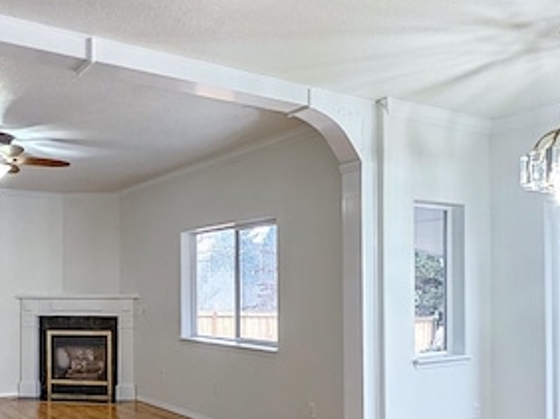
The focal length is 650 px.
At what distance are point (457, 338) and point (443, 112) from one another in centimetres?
175

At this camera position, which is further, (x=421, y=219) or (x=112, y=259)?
(x=112, y=259)

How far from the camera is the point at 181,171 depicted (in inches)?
280

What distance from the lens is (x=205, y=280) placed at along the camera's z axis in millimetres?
7002

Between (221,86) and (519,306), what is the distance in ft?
9.51

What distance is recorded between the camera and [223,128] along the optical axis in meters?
5.38

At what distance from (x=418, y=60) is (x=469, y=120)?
58.8 inches

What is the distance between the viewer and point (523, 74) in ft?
13.8

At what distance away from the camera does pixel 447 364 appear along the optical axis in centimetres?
493

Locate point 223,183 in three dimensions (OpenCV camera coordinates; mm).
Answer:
(-572, -233, 6443)

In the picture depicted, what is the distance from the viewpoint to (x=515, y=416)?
499 cm

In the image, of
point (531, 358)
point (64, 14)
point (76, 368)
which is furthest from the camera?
point (76, 368)

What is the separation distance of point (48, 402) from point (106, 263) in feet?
6.56

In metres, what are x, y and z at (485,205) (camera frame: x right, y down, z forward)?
(1.65, -0.01, 5.36)

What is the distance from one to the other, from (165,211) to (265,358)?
250cm

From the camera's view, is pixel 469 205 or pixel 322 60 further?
pixel 469 205

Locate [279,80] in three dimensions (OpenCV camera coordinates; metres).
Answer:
(-0.02, -0.79, 4.22)

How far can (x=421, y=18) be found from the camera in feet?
11.0

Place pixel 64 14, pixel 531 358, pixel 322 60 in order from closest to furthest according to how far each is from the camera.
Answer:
pixel 64 14 → pixel 322 60 → pixel 531 358

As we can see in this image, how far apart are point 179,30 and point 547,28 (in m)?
1.87

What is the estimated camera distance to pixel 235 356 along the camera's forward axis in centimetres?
609

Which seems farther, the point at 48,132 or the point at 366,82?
the point at 48,132

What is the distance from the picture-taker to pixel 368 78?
13.9ft
